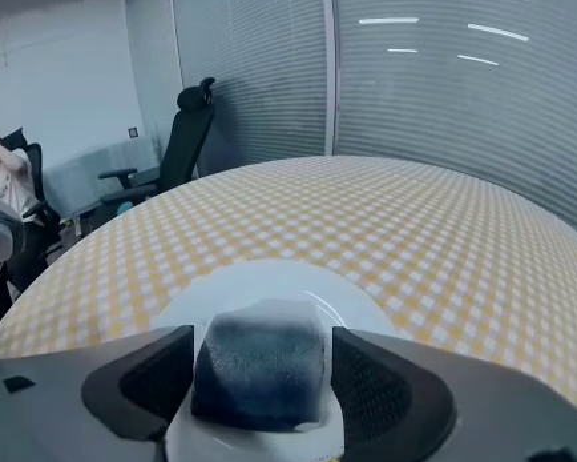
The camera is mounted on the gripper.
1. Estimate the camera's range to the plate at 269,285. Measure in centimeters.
13.7 cm from the camera.
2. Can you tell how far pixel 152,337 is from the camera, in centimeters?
That's 6.2 cm.
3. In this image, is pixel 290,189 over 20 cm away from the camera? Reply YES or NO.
YES
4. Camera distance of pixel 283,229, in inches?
8.7 in, roughly.
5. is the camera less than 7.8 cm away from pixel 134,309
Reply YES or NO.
NO
